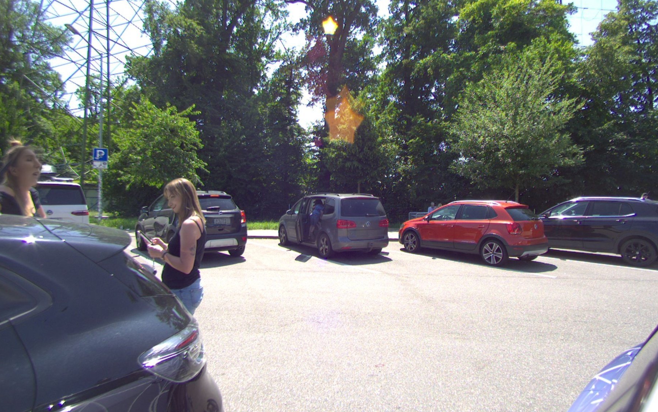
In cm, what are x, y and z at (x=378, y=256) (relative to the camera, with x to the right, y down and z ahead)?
(128, 125, 945)

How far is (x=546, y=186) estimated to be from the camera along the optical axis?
21056 millimetres

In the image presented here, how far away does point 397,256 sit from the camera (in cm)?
943

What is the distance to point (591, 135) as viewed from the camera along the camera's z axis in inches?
786

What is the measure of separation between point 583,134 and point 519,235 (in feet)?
55.9

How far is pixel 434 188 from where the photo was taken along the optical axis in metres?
25.3

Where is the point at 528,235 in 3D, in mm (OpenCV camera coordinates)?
(4463, 630, 8228)

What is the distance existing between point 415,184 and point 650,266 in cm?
1699

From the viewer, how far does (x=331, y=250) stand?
904 centimetres

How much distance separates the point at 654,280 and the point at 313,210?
7.42m

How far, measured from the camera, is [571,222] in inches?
380

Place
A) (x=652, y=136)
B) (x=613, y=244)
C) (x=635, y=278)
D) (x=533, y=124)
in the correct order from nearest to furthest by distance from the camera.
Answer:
1. (x=635, y=278)
2. (x=613, y=244)
3. (x=533, y=124)
4. (x=652, y=136)

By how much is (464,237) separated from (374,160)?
31.7 ft

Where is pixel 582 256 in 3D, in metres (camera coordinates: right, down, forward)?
(6.72, 1.28, 9.77)

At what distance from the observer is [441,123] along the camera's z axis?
26.7 m

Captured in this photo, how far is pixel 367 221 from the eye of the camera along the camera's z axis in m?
8.98

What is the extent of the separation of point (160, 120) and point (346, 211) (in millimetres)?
12973

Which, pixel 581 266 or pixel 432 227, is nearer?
pixel 581 266

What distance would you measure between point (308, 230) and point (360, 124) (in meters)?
9.56

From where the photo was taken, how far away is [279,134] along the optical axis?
25862 millimetres

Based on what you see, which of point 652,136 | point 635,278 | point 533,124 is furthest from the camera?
point 652,136

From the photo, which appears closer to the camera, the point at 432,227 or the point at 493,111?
the point at 432,227

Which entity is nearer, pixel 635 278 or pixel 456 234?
pixel 635 278
